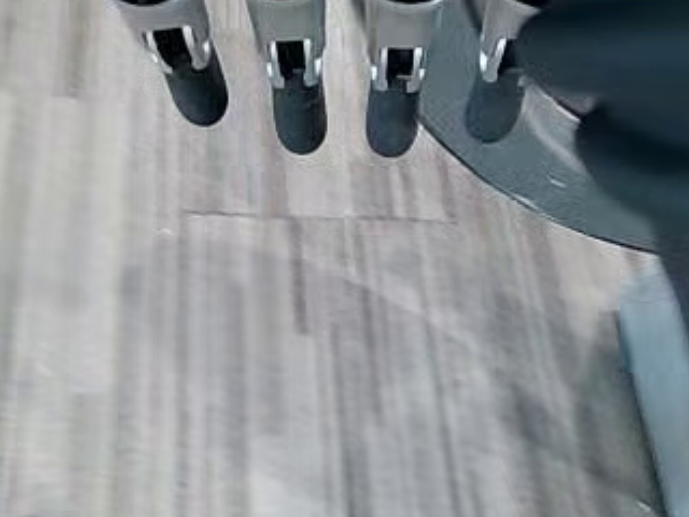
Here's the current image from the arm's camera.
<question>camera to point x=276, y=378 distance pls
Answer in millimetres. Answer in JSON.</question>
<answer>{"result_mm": 628}</answer>
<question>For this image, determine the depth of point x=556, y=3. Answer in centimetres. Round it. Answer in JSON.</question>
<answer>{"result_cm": 6}</answer>
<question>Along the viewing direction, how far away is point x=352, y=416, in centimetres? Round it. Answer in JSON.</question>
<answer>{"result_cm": 63}</answer>
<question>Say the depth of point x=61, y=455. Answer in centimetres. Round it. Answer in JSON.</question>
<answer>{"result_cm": 56}</answer>
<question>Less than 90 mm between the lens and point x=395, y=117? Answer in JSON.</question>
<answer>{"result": false}</answer>
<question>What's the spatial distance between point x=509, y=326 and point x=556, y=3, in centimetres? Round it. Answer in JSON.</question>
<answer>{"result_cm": 67}</answer>
